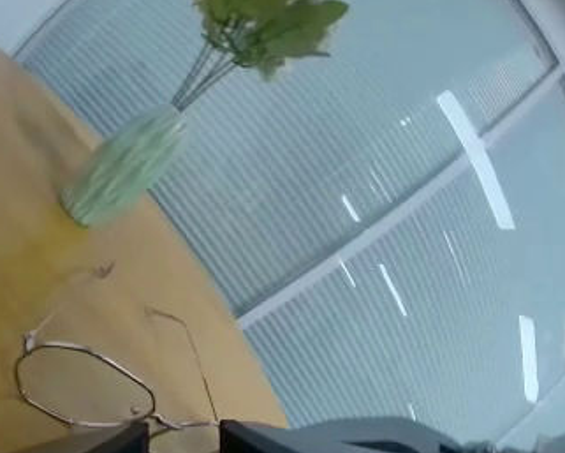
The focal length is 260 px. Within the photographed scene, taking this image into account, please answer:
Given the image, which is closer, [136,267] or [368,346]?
[136,267]

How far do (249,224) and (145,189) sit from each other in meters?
0.477

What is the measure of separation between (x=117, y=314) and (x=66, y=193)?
117 mm

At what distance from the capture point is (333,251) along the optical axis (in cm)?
71.2

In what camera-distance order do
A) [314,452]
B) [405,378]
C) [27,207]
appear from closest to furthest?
[314,452]
[27,207]
[405,378]

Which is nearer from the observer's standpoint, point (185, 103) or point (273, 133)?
point (185, 103)

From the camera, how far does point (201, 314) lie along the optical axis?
34.9 cm

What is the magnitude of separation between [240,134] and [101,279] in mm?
581

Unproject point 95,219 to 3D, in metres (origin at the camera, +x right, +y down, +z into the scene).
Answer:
(-0.154, -0.014, 0.191)

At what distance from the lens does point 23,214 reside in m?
0.125

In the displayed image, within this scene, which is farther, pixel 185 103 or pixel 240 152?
pixel 240 152

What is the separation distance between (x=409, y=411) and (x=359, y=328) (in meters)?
0.383

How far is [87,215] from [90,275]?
58mm

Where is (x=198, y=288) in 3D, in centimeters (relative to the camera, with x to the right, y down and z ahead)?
(-14.0, 10.2, 42.8)

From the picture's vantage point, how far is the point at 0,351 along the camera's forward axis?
0.188 ft

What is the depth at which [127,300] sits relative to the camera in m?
0.184

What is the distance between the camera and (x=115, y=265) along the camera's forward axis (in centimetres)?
20.2

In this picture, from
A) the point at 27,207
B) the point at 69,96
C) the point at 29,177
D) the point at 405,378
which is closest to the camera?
the point at 27,207

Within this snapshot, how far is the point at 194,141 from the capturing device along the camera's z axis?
66.1 centimetres

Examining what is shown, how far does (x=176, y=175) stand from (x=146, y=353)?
566 millimetres

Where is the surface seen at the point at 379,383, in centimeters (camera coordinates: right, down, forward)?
(32.0, 44.4, 74.0)

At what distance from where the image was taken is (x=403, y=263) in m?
0.746

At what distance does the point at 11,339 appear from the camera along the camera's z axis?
66 mm
